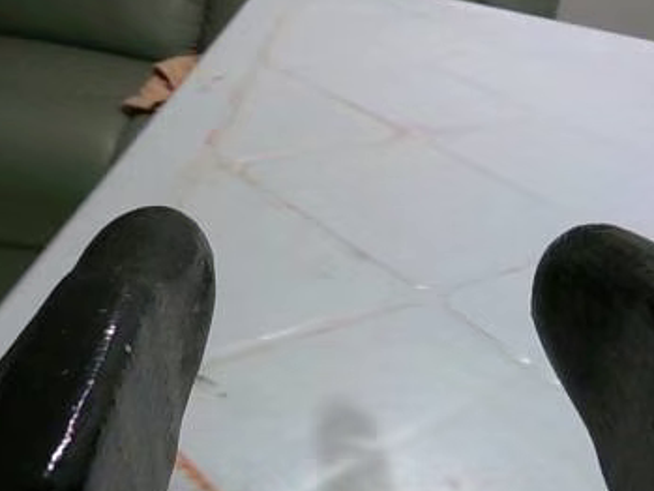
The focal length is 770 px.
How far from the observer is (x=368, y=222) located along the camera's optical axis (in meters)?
0.32

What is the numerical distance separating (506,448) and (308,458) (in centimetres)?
5.7

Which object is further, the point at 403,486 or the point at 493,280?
the point at 493,280

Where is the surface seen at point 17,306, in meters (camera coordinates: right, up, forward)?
(-0.095, -0.019, 0.236)

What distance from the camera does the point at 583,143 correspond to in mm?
442

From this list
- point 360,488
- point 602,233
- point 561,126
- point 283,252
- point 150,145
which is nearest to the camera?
point 602,233

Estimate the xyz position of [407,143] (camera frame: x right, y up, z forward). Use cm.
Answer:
(4.3, 5.4, 39.8)

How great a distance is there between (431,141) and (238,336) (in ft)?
0.66

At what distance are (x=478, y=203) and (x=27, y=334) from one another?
29.4 cm

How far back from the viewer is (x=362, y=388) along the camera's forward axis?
22.8cm

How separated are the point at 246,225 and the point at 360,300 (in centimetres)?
6.0

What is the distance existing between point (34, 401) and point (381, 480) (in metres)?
0.15

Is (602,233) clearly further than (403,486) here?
No

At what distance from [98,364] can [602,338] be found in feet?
0.18

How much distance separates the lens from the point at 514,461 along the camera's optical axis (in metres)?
0.21

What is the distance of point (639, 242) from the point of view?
0.09m

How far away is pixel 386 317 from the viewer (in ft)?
0.85

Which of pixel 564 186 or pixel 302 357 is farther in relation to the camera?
pixel 564 186

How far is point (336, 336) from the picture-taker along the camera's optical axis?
0.812ft

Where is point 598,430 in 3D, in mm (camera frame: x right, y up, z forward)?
(33, -22, 93)

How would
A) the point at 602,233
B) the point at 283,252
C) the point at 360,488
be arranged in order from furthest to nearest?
the point at 283,252 > the point at 360,488 > the point at 602,233

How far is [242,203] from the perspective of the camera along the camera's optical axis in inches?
12.29

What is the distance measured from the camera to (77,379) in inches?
2.55
